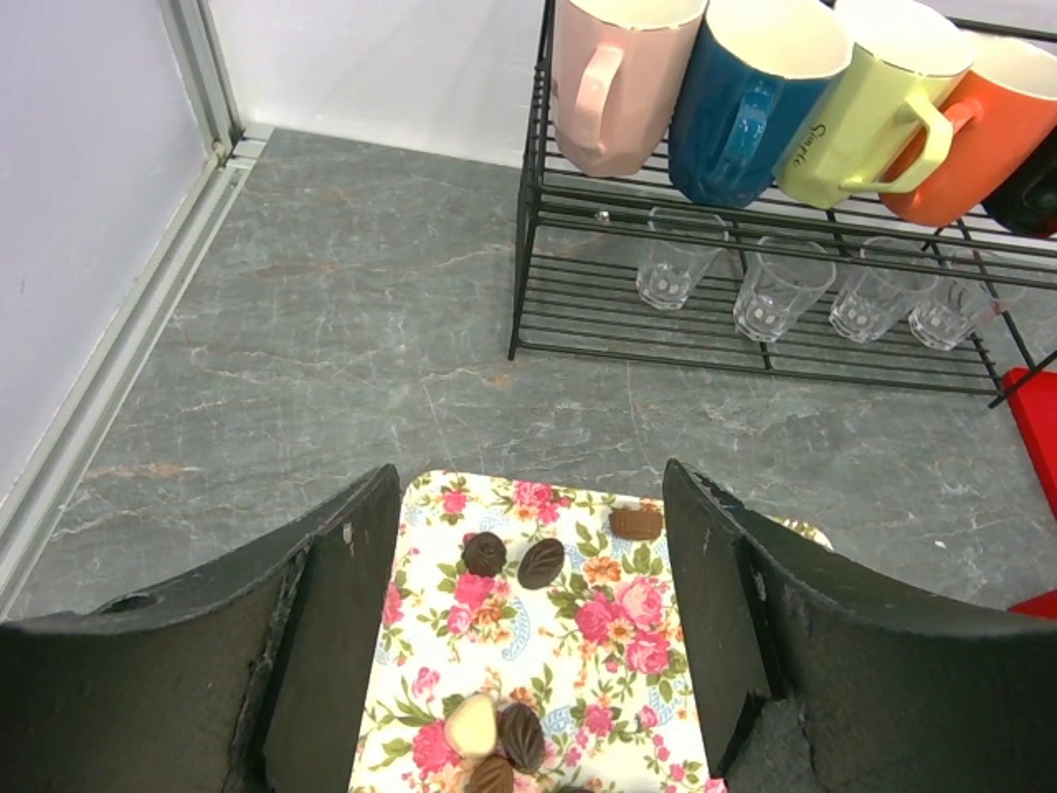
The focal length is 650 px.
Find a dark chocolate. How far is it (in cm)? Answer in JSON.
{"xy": [486, 552], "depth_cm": 40.7}
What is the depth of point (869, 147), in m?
0.389
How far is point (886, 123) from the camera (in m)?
0.373
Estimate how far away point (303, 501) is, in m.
0.429
